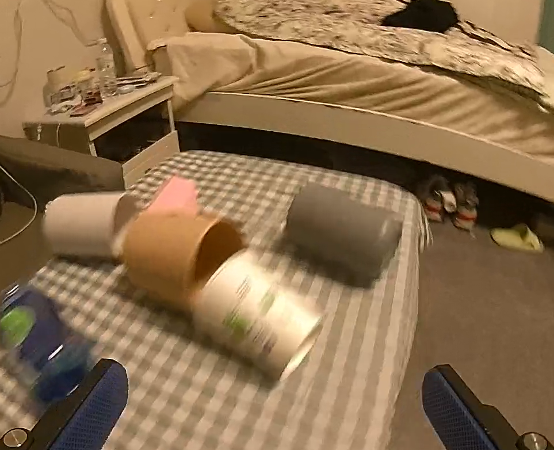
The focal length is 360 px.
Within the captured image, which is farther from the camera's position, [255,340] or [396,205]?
[396,205]

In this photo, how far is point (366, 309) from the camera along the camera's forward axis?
0.317m

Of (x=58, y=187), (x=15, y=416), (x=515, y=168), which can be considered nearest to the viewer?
(x=15, y=416)

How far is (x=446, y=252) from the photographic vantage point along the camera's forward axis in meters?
1.164

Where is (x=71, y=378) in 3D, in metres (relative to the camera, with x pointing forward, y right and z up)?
(0.216, -0.156, -0.112)

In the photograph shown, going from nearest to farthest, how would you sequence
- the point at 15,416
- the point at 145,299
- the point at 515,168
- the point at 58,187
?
the point at 15,416 < the point at 145,299 < the point at 58,187 < the point at 515,168

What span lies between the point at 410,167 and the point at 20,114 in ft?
5.138

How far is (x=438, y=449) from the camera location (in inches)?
24.40

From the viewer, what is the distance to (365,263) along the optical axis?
32.4cm

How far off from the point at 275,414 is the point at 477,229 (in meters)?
1.322

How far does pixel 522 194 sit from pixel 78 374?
1757 mm

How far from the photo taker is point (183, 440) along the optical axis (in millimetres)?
216

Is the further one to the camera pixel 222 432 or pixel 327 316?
pixel 327 316

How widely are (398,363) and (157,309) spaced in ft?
0.739

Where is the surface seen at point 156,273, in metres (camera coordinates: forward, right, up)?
(0.276, -0.099, -0.038)

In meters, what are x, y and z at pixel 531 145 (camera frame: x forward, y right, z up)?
(0.975, 0.874, 0.300)

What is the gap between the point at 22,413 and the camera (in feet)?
0.699

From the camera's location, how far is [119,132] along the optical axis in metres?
1.246

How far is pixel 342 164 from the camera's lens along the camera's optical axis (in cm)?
155.2

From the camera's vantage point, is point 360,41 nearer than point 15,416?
No

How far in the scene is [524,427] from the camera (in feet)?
2.039

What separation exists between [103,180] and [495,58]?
4.002ft

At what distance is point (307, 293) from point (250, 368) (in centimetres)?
9.7
